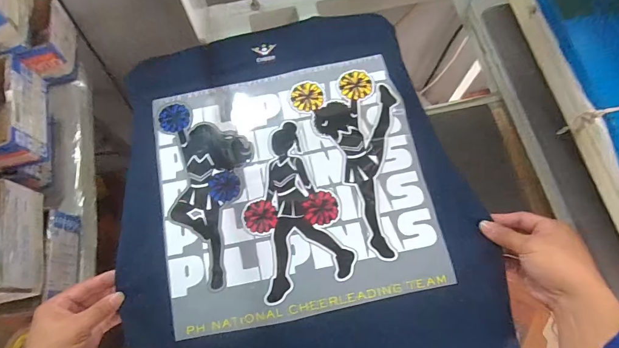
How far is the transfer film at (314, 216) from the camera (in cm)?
47.9
